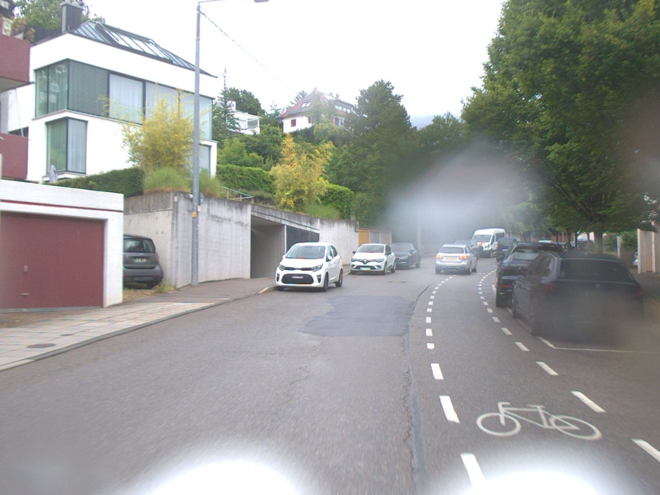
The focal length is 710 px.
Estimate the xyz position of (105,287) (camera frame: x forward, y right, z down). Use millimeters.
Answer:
(17807, -5541, 929)

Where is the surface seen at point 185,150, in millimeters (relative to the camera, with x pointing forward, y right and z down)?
(25220, -5062, -3258)

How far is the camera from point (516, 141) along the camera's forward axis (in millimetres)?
19837

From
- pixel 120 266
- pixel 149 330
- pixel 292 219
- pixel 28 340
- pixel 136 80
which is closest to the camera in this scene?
pixel 28 340

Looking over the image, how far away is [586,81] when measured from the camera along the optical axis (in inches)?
509

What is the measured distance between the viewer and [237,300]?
18.8 metres

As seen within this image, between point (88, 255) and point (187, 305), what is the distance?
2.64 m

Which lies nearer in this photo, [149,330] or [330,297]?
[149,330]

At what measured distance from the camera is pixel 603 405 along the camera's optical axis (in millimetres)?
7044

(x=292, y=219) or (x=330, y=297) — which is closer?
(x=330, y=297)

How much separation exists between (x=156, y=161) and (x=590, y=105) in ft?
55.2

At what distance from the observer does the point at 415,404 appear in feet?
22.5

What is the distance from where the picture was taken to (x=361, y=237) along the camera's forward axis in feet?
172

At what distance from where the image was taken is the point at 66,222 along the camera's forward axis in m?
17.1

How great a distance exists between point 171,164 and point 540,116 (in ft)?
43.2

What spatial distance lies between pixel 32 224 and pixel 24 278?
1.18 m

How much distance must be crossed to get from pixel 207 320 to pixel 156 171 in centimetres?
1276

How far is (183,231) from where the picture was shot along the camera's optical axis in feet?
71.6

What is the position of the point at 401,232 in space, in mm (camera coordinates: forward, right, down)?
(69402, 7020, -1429)

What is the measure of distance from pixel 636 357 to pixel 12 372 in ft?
28.5

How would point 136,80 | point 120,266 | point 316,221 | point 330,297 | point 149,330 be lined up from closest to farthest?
1. point 149,330
2. point 120,266
3. point 330,297
4. point 316,221
5. point 136,80

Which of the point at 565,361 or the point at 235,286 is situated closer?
the point at 565,361

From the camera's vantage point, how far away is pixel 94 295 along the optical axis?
17556 mm
